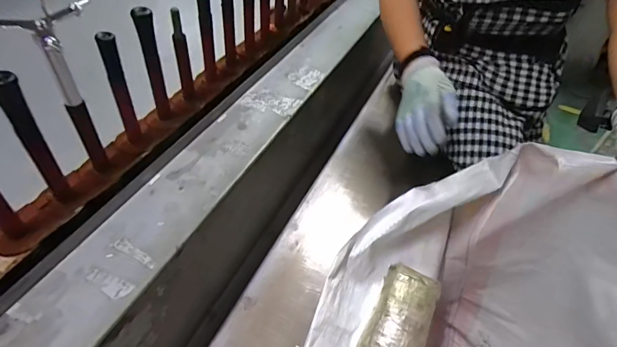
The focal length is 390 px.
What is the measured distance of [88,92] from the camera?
0.405 meters

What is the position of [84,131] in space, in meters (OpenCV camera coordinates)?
(-0.229, -0.043, 0.412)

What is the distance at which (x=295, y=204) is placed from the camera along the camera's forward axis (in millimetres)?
679

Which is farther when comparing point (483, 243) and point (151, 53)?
point (483, 243)

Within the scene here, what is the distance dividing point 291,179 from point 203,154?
0.212 metres

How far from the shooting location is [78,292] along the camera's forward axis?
37.6 centimetres

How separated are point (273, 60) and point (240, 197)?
266 mm

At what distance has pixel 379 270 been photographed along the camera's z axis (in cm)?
60.0

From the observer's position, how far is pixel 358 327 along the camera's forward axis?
540 mm

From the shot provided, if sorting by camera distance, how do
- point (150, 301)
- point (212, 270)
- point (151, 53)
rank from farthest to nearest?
point (212, 270) > point (151, 53) > point (150, 301)

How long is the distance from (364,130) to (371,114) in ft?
0.209

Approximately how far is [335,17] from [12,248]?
0.662 meters

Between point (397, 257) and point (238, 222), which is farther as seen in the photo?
point (397, 257)

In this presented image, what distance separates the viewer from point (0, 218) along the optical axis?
1.245 ft

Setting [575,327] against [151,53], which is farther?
[575,327]

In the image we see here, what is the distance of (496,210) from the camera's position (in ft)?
2.065

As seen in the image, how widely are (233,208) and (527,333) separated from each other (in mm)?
651

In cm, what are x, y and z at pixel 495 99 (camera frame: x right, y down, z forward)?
(36.4, -14.5, 73.0)

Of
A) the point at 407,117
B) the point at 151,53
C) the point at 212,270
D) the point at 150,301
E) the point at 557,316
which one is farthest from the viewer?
the point at 557,316

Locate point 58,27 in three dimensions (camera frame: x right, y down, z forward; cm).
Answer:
(-20.7, -12.2, 33.4)

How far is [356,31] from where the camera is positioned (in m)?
0.750

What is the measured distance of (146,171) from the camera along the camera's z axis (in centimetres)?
46.8

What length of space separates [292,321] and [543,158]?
440mm
